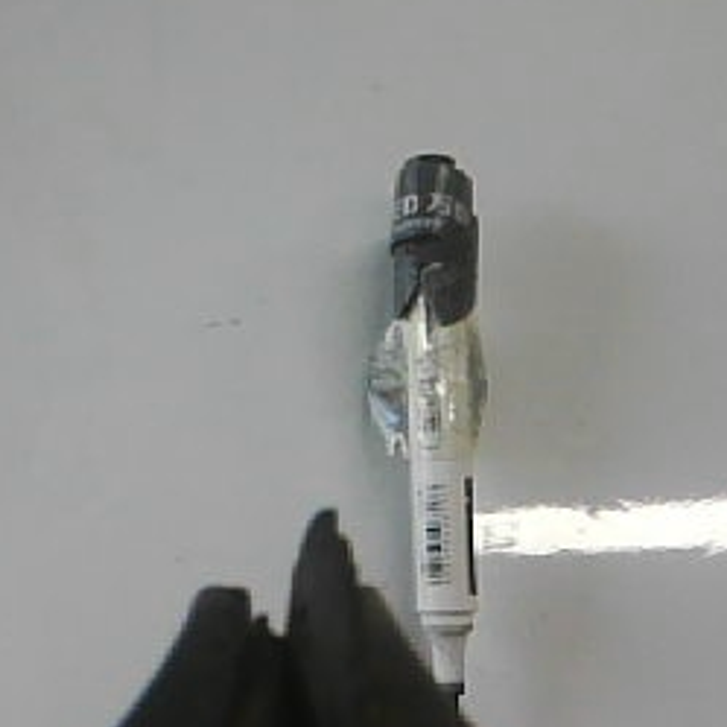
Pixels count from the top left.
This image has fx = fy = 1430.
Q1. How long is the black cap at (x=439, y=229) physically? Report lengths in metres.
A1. I'd put the black cap at (x=439, y=229) at 0.037 metres.

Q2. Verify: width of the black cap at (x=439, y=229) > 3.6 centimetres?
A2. No

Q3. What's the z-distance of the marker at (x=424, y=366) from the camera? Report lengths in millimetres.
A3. I'd estimate 341 millimetres.

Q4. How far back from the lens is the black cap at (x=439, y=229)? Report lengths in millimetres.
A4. It's roughly 342 millimetres from the lens.

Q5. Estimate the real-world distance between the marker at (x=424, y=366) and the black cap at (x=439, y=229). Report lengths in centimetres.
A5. Close to 3.3 centimetres.

